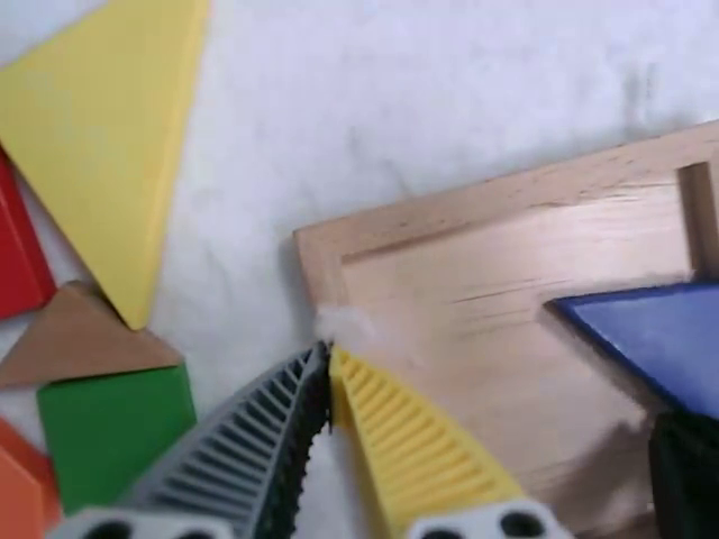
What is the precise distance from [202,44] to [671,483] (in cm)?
16.3

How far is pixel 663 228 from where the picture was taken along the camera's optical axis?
0.14 meters

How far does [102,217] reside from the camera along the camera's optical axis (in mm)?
125

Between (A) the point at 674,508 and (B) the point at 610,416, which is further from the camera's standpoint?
(B) the point at 610,416

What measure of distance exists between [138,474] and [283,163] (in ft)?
0.29

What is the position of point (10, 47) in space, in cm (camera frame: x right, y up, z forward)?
(-8.9, 5.7, 12.8)

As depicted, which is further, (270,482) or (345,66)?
(345,66)

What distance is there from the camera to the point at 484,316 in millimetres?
141

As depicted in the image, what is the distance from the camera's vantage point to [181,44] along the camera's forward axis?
123mm

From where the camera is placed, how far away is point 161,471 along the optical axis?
0.09 metres

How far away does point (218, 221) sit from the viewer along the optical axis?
136mm

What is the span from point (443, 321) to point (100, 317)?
0.09 meters

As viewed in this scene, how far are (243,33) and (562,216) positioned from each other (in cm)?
9.8

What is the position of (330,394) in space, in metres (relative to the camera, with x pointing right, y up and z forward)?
(-0.007, -0.029, 0.120)

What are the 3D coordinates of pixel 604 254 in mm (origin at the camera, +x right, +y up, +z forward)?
(69, 4, 142)

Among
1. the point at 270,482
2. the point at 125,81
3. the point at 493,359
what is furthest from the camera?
the point at 493,359

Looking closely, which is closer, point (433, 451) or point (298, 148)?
point (433, 451)

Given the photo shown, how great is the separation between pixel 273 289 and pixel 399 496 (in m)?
0.07

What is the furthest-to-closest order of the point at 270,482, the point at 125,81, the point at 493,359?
1. the point at 493,359
2. the point at 125,81
3. the point at 270,482

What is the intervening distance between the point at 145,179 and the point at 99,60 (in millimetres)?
30

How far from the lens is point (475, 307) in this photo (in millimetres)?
141

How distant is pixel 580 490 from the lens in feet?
0.49

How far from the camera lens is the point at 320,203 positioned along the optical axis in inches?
5.41
